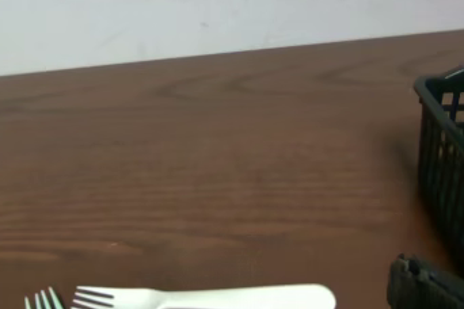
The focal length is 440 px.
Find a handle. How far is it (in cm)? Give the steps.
Pixel: (299, 300)
Edge pixels: (164, 300), (334, 300)
Apparent size = 334 - 164 = 170 px
Actual size ~ 10.5 cm
Distance from the camera = focal length * actual size / apparent size = 440 * 10.5 / 170 = 27.2 cm
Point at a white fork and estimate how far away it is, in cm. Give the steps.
Pixel: (124, 306)
Edge pixels: (77, 305), (334, 304)
Apparent size = sqrt((334 - 77)**2 + (305 - 304)**2) = 257 px
Actual size ~ 16.1 cm
Distance from the camera = focal length * actual size / apparent size = 440 * 16.1 / 257 = 27.6 cm
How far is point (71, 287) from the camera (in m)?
0.30
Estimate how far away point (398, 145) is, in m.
0.40
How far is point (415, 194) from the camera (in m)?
0.34
